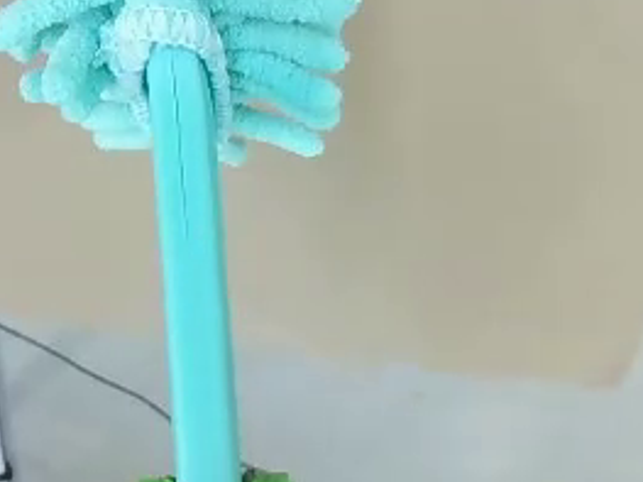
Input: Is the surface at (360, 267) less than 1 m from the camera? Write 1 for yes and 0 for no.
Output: 1
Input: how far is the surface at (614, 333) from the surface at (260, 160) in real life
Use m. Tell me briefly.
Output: Looks like 0.213 m.
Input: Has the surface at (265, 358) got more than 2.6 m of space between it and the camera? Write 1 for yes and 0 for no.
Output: 0
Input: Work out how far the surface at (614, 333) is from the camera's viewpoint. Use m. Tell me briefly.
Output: It's roughly 0.467 m from the lens.
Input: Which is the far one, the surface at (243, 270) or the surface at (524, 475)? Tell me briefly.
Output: The more distant is the surface at (524, 475).
